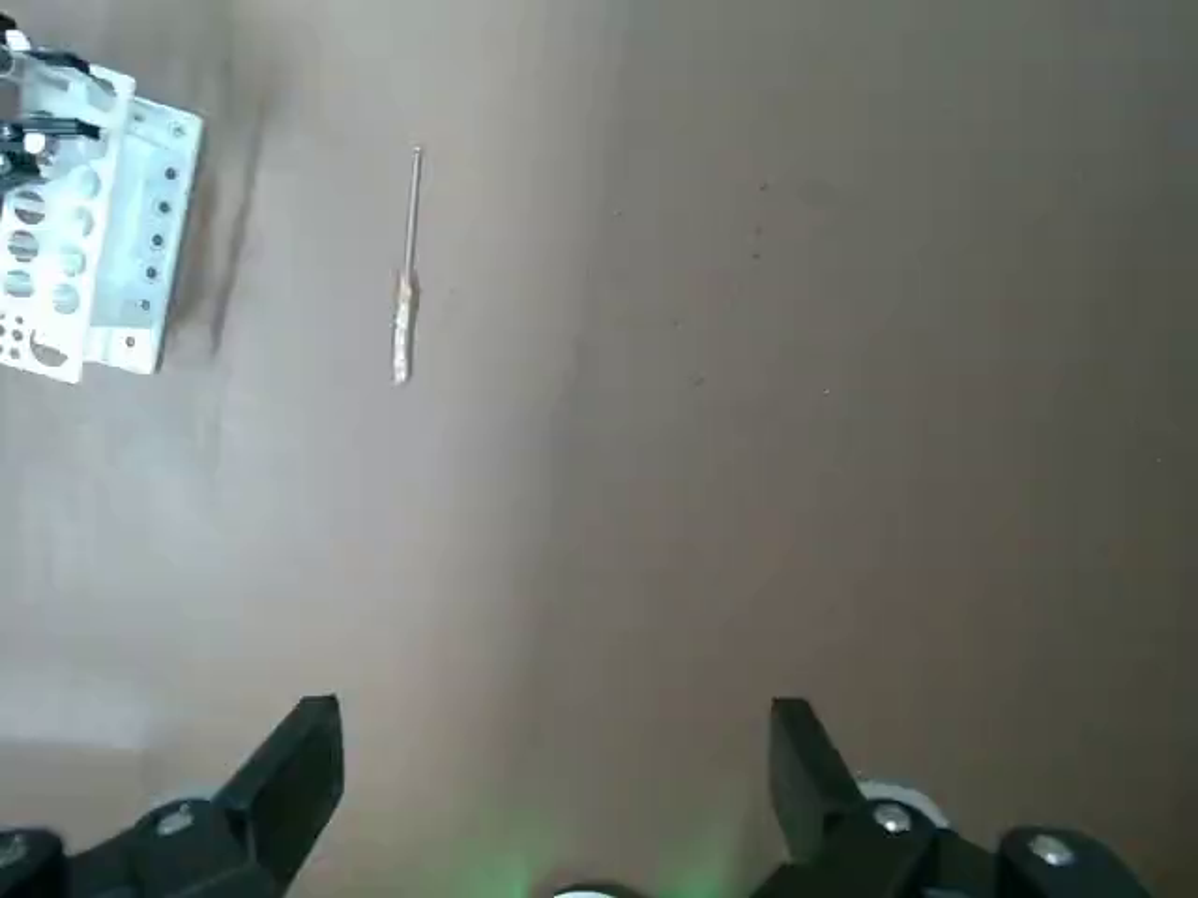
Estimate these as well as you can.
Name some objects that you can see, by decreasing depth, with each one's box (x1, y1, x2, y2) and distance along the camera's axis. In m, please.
silver screwdriver: [393, 146, 423, 384]; 0.618 m
white perforated metal bracket: [0, 58, 202, 382]; 0.519 m

